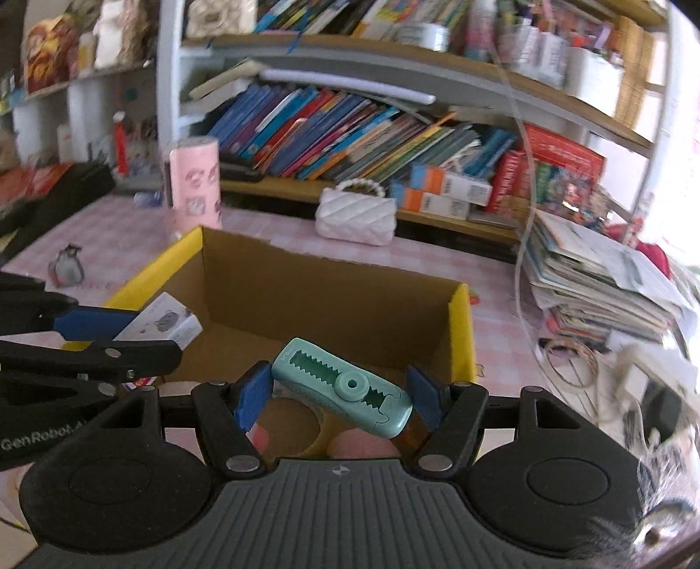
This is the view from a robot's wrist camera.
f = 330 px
The teal correction tape and the tall pink cylinder: which is further from the camera?
tall pink cylinder

is the teal correction tape thinner than 0.01 m across
True or false?
false

I'd like to know the distance between the tall pink cylinder @ (190, 160) and the teal correction tape @ (370, 402). (Unit: meters)
0.360

